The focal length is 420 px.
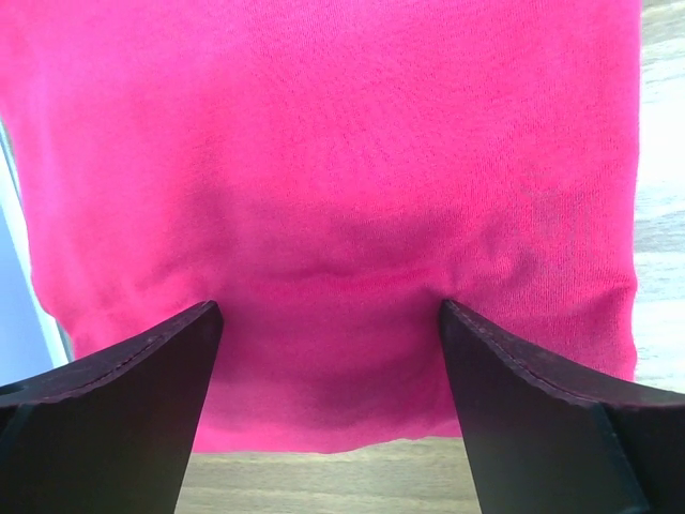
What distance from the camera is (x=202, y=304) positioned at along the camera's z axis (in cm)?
14.1

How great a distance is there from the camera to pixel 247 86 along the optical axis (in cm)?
12.9

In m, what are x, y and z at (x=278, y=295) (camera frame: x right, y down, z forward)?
(-0.023, 0.011, 0.146)

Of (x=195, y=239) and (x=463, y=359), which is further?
(x=195, y=239)

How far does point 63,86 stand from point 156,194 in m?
0.05

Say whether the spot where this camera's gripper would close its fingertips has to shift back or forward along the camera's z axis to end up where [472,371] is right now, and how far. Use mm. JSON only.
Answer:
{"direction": "back", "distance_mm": 36}

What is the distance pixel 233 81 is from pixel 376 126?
4.6 cm

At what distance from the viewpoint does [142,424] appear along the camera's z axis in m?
0.09

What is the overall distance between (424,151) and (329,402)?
0.308ft

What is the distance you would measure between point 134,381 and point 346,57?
0.341 feet

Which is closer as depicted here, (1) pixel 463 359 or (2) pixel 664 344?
(1) pixel 463 359

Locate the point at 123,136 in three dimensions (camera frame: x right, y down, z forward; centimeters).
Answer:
(-7.5, -4.2, 14.0)

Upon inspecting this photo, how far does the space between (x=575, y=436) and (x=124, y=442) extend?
8.5cm

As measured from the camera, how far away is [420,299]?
14.1 cm

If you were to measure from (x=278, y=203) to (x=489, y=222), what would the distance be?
67mm

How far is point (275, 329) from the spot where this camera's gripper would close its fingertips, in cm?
2.0

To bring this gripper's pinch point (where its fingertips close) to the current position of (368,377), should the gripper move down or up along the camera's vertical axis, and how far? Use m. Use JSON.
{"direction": "down", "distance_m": 0.025}

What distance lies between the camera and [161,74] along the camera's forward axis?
13.1 cm

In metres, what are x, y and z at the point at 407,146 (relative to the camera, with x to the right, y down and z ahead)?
(0.019, -0.036, 0.128)

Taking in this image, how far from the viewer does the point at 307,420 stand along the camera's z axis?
156 millimetres

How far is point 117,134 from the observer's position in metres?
0.14

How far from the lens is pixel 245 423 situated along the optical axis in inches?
6.26

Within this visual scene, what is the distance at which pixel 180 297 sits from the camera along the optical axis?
15.3cm

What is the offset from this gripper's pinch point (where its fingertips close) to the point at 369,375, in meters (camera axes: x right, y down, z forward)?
(0.015, 0.024, 0.001)

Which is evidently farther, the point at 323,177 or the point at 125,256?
the point at 125,256
